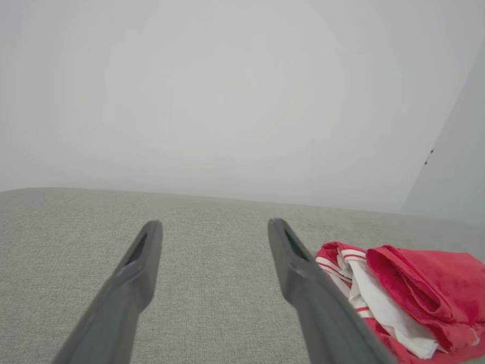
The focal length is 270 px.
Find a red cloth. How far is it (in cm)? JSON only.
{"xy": [449, 291], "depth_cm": 26.7}
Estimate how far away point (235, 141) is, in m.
0.640
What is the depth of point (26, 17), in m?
0.466
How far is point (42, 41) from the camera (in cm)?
48.9
